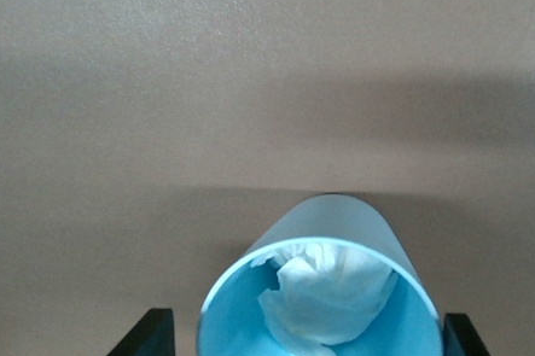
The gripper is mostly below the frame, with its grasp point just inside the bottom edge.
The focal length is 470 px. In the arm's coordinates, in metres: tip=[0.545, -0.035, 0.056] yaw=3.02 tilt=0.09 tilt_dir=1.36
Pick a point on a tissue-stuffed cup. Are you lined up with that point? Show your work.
Tissue-stuffed cup: pixel (321, 338)
Spot straight below the gripper: (313, 302)
Error right in the image ≈ 0.003 m
Error up in the image ≈ -0.016 m
Image right, in the arm's axes = (cos(yaw), sin(yaw)) = (cos(3.02), sin(3.02)) = (-0.993, 0.121)
Image up, in the arm's axes = (-sin(yaw), cos(yaw)) = (-0.121, -0.993)
Move = error right · image right + error up · image up = 0.003 · (-0.993, 0.121) + (-0.016) · (-0.121, -0.993) = (-0.001, 0.016) m
New position = tip + move = (0.545, -0.035) + (-0.001, 0.016) = (0.544, -0.019) m
Length of the move = √((-0.001)² + 0.016²) = 0.016 m
Lined up (within 0.02 m)? 0.016 < 0.02, so yes
